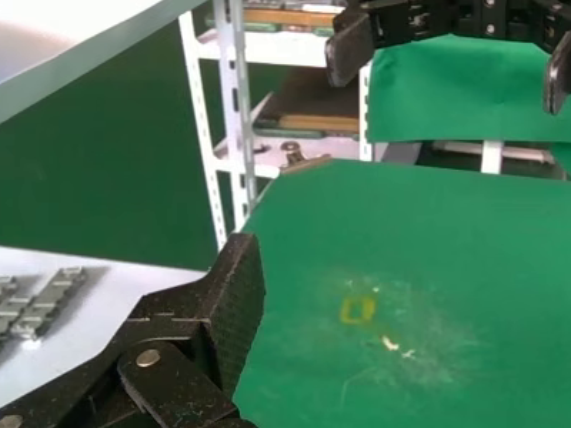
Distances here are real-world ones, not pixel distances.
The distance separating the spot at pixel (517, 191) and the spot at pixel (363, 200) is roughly 20.2 centimetres.
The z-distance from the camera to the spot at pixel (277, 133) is 200.2 centimetres.
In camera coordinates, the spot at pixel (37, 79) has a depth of 43.8 centimetres.
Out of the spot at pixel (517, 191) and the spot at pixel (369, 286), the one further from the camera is the spot at pixel (517, 191).
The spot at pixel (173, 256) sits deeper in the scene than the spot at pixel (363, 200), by 142.0 centimetres.
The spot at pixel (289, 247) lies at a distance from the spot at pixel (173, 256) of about 153.5 centimetres.
